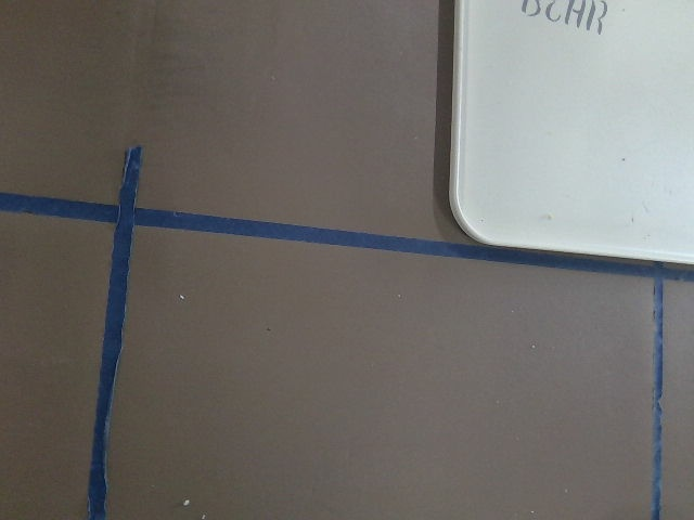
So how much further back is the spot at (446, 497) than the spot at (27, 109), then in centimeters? 6.7 cm.
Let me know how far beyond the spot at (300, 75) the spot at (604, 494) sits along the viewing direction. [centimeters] 5.9 cm.
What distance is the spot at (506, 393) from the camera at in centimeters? 35.6 cm.
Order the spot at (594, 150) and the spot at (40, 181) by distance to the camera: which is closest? The spot at (40, 181).
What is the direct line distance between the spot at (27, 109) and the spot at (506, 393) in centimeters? 34.4 cm.
